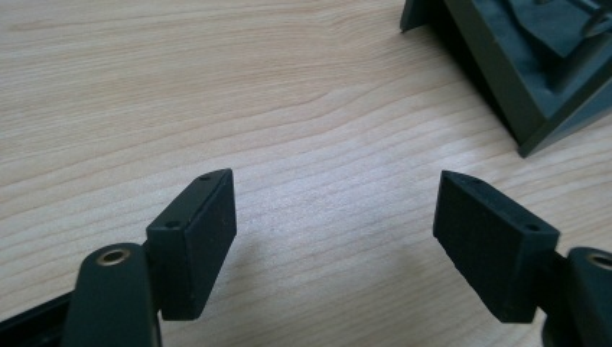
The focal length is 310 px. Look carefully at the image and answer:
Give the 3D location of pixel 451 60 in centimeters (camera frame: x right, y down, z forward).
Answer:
(7.7, -6.0, 16.5)

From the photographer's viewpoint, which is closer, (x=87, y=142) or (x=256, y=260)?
(x=256, y=260)

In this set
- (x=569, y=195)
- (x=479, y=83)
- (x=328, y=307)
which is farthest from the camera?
(x=479, y=83)

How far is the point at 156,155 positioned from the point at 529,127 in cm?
15.8

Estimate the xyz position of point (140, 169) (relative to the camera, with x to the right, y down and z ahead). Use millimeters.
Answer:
(-69, -2, 130)

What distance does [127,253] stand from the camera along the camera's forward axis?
63mm

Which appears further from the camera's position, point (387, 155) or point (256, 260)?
point (387, 155)

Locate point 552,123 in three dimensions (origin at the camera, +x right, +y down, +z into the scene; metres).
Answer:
(0.094, -0.019, 0.119)

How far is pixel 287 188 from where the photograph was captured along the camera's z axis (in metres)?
0.128

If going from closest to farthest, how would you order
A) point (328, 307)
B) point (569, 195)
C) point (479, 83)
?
1. point (328, 307)
2. point (569, 195)
3. point (479, 83)

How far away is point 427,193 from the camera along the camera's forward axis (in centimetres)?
12.8

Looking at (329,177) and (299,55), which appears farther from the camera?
(299,55)

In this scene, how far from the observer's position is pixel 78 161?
13.1cm

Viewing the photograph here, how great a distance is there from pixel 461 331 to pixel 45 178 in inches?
6.60

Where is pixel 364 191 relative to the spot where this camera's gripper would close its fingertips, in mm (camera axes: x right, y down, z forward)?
(14, 0, 14)

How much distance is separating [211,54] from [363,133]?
0.296 feet

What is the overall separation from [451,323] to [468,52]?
13.7 cm

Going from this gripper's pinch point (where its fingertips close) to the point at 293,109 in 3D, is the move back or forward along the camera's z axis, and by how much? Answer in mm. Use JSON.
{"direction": "forward", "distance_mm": 33}

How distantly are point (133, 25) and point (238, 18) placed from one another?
0.059 m

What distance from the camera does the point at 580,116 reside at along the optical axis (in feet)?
0.427

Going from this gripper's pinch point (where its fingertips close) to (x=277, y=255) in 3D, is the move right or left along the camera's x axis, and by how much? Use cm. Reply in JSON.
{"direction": "left", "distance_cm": 2.0}

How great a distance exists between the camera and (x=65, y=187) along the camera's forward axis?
0.411ft

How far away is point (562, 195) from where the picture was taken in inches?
5.02

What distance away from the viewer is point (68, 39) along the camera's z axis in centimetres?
16.7

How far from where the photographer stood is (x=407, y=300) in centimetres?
10.8

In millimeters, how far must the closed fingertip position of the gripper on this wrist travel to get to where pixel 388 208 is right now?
26
